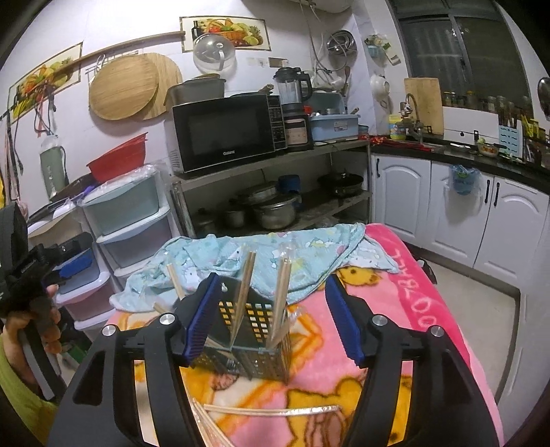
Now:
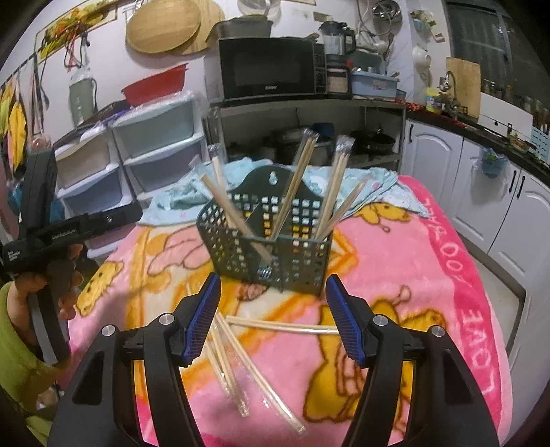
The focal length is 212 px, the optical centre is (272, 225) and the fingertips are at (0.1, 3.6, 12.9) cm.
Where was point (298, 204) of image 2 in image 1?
[252, 307]
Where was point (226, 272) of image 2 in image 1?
[198, 364]
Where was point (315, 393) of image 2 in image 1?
out of view
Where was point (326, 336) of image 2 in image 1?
[294, 417]
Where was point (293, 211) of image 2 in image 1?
[249, 313]
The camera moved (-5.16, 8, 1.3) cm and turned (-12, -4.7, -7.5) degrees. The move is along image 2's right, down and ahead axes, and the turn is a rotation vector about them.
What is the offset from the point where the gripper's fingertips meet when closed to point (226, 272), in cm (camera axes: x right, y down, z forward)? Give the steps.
Same point in image 1: (198, 364)
Lens distortion: too large to triangulate
Depth ≈ 32.6 cm
Right of the camera ≈ -7.4 cm
Down from the camera ≈ 7.5 cm
From the fingertips = (right, down, depth) - fingertips = (-7.4, 7.5, 32.6) - (0.1, 3.6, 12.9) = (-7.5, 3.9, 19.7) cm
If I closed now, would that point be between the fingertips? no
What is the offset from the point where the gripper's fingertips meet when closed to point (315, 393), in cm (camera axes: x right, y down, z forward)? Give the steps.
Same point in image 1: out of view, so can't triangulate
Depth ≈ 17.7 cm
Right of the camera ≈ 4.8 cm
Down from the camera ≈ 18.6 cm
From the fingertips = (right, down, depth) - fingertips = (4.8, 18.6, 17.7) - (0.1, 3.6, 12.9) = (4.7, 15.0, 4.8) cm
If I closed now, would that point be between the fingertips? no
